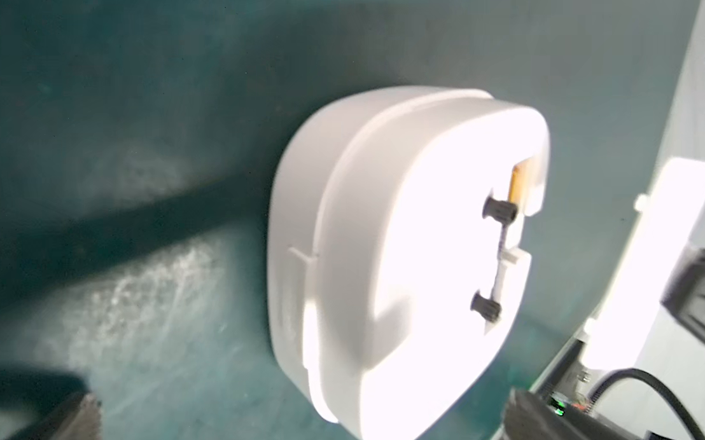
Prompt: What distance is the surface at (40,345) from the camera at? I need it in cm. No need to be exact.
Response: Its depth is about 8 cm.

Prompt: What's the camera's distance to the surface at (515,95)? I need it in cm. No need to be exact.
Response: Its depth is about 20 cm.

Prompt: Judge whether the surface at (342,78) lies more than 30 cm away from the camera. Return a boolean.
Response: False

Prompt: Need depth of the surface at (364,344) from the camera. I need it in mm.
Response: The depth is 100 mm.

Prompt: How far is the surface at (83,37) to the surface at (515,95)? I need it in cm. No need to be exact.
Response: Somewhere around 18 cm.

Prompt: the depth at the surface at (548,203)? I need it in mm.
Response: Close to 286 mm.

